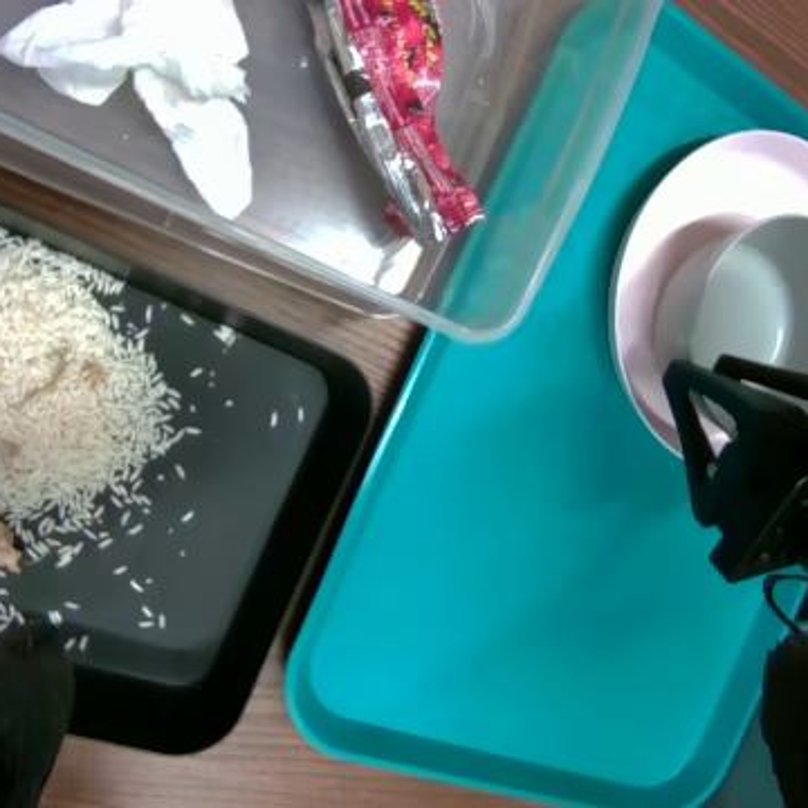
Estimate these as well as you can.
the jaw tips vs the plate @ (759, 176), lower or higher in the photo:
Lower.
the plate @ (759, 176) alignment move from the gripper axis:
0.19 m right, then 0.01 m up.
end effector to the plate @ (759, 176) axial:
0.34 m.
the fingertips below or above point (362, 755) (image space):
Above.
